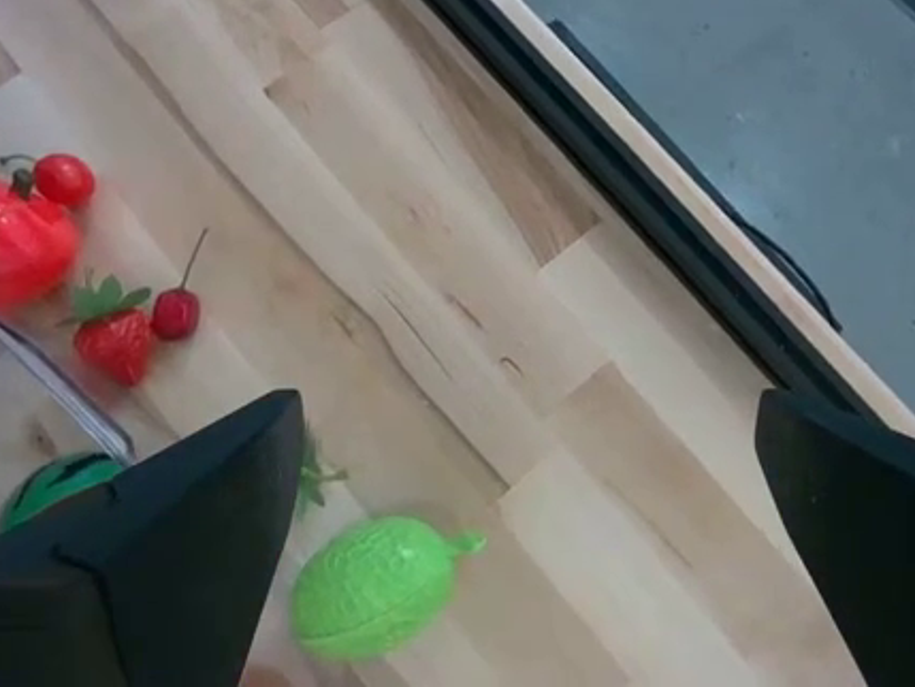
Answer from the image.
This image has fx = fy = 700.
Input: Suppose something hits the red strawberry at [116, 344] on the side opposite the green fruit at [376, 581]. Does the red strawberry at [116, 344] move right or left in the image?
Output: right
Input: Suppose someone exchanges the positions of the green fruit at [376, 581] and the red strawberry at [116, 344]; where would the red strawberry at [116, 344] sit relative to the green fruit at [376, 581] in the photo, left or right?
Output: right
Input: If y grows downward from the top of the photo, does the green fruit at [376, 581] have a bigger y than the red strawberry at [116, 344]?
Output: yes
